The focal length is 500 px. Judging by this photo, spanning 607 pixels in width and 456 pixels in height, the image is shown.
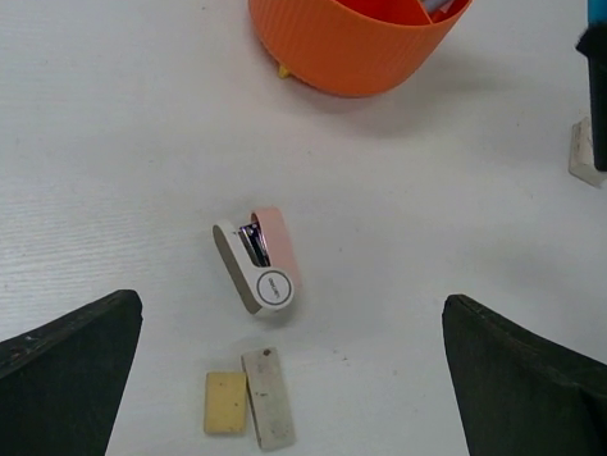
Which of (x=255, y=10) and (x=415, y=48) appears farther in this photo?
(x=255, y=10)

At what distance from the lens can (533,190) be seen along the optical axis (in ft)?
1.361

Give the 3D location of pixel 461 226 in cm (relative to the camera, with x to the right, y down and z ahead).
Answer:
(12.0, -0.1, 37.9)

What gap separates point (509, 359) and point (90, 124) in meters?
0.298

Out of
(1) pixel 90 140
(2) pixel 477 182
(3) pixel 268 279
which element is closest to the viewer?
(3) pixel 268 279

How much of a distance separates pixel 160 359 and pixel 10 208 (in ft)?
0.403

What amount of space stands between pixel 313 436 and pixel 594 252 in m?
0.284

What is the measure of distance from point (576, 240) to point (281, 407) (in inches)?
11.27

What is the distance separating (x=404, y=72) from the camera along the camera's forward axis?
35.0 centimetres

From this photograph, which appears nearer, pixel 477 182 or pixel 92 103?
pixel 92 103

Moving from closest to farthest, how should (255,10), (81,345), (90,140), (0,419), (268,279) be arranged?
(0,419) < (81,345) < (268,279) < (90,140) < (255,10)

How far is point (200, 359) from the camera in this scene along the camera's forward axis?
28.8 centimetres

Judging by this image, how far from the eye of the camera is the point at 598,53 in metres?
0.217

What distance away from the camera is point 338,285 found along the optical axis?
0.331 metres

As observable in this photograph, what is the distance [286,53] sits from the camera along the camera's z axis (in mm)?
348

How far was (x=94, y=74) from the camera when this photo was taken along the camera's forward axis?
1.095 feet

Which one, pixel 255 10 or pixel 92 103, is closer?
pixel 92 103

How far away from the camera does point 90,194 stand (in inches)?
11.98

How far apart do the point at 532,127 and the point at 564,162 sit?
0.136 feet

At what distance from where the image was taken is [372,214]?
359 mm

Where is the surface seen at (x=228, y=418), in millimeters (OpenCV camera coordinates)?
(-41, 105, 272)

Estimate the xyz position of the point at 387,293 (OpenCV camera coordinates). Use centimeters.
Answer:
(5.7, 4.5, 34.0)

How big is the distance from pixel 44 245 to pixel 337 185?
0.630 feet
